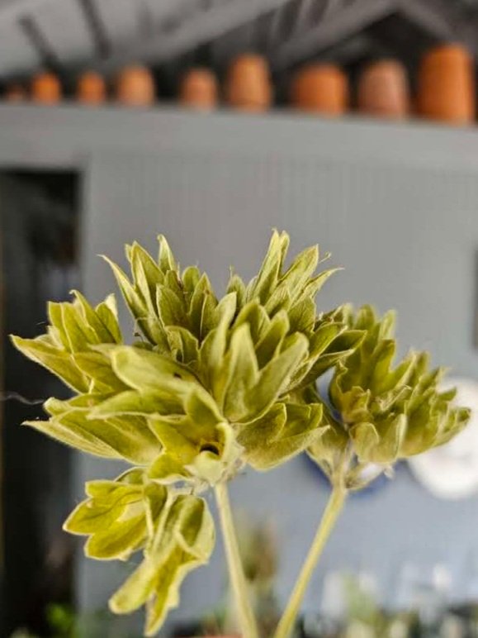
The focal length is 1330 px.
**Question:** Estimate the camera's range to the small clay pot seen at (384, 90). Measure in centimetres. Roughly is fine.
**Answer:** 215

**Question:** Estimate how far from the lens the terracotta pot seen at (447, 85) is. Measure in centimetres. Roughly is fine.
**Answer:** 214

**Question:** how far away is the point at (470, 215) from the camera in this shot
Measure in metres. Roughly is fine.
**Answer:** 2.06

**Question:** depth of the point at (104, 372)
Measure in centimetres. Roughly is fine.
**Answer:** 103

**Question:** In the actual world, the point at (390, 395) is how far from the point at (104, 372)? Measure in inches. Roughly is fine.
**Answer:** 9

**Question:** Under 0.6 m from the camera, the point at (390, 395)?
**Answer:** no

